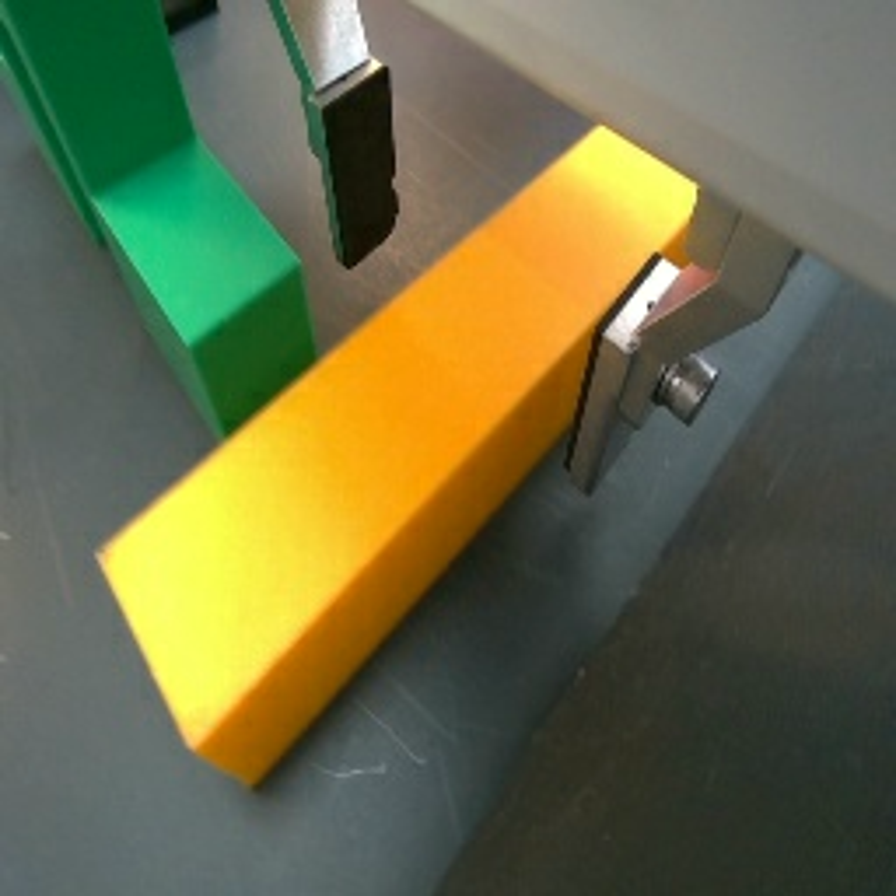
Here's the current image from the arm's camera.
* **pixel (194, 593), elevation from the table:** 3.7 cm
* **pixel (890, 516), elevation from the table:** 4.2 cm
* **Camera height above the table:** 13.5 cm
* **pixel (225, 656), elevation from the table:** 3.7 cm
